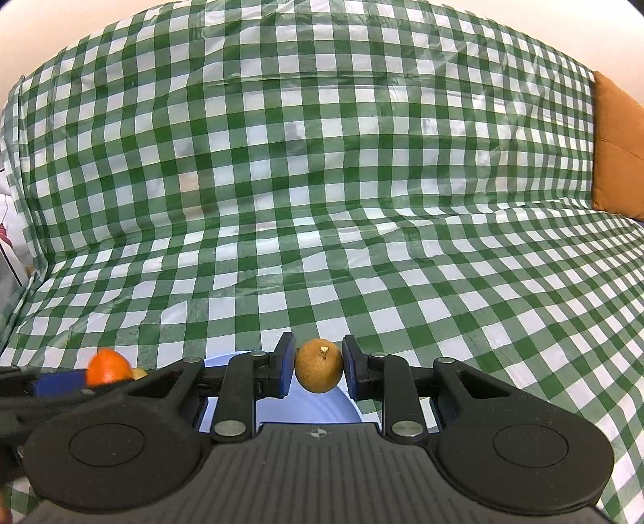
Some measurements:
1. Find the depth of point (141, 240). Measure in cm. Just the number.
45.9
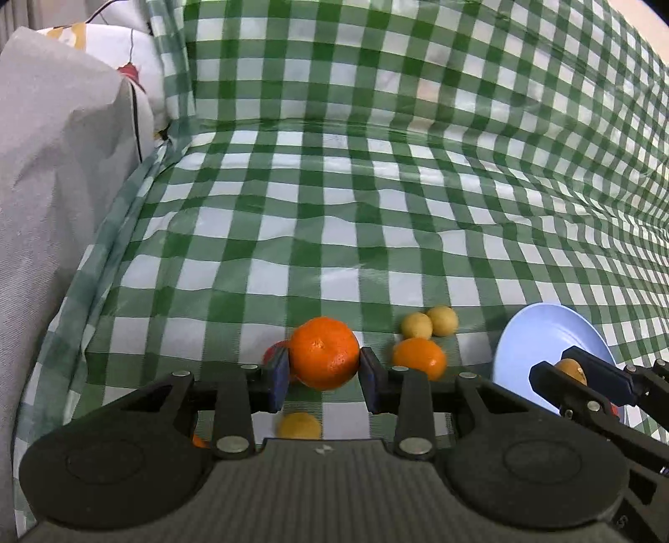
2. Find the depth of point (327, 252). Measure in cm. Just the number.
28.0
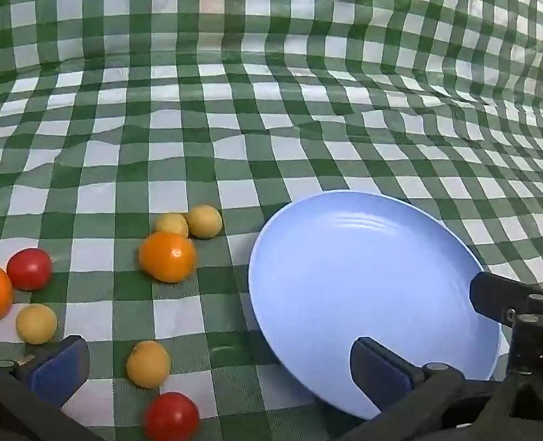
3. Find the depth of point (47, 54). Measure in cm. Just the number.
43.1
